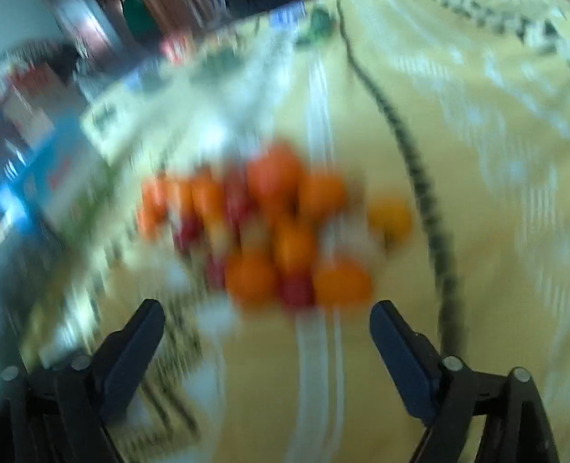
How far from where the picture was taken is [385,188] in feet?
0.71

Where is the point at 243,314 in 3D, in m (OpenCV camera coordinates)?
(-0.030, 0.062, 0.201)

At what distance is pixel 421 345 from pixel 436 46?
50.6 centimetres

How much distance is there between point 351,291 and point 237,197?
0.12 meters

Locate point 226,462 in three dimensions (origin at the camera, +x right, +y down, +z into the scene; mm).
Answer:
(-33, 146, 129)

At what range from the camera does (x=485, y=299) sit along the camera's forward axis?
0.436 ft

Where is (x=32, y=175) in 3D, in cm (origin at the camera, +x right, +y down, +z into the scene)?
(-35.2, -8.0, 26.7)

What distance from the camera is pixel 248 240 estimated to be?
0.698ft

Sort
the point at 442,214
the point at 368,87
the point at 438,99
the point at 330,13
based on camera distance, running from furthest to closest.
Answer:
the point at 330,13, the point at 368,87, the point at 438,99, the point at 442,214

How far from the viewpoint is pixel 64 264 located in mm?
299

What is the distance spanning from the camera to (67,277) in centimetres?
29.9

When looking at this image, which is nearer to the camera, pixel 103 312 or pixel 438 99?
pixel 103 312

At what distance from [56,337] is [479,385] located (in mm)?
399

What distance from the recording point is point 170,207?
0.899 ft

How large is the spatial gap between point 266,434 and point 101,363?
122mm

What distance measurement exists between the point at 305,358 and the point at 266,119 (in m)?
0.31

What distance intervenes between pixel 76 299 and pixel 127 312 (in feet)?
0.37

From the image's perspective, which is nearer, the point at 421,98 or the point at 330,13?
the point at 421,98

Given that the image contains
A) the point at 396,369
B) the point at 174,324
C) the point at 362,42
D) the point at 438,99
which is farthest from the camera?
the point at 362,42

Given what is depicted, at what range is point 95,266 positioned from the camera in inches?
11.15

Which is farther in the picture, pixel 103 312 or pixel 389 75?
pixel 389 75

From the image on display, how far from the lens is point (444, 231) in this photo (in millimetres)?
174

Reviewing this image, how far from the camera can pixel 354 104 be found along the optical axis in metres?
0.32
